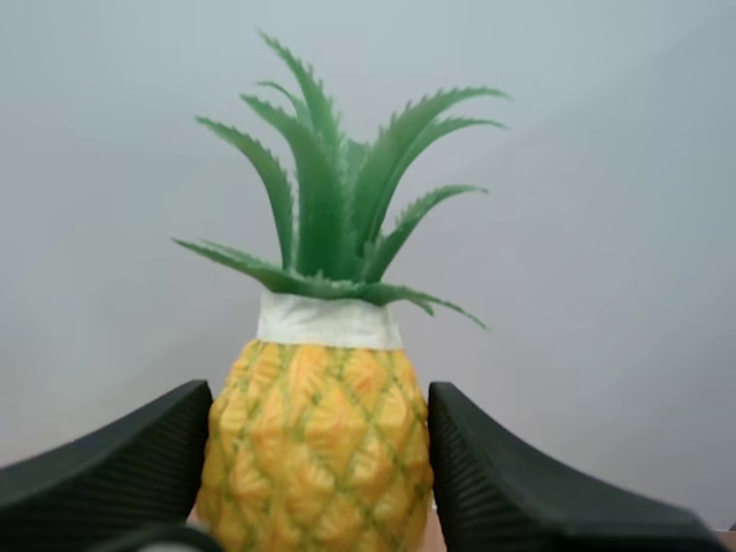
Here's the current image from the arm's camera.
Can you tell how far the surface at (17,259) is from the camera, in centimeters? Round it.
~34 centimeters
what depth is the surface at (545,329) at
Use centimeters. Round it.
~36 centimeters
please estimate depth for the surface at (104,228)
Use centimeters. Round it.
~32 centimeters
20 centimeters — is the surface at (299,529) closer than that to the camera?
yes
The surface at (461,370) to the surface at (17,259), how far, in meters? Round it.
~0.37 meters
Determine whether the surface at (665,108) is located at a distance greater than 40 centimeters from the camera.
no
